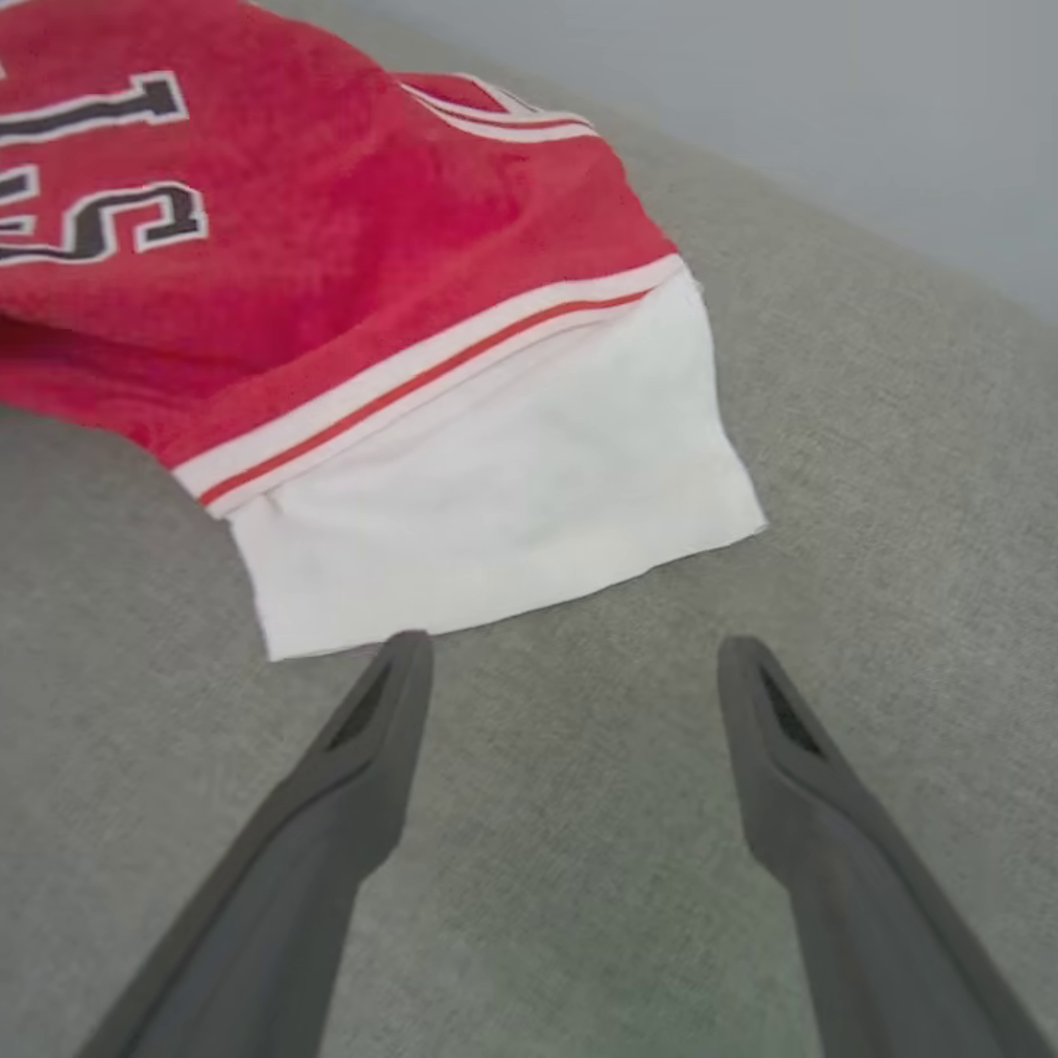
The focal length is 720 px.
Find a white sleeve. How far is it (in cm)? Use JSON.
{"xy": [491, 515], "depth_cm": 19.9}
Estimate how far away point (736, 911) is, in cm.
17.3
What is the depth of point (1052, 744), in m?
0.20
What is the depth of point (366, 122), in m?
0.23
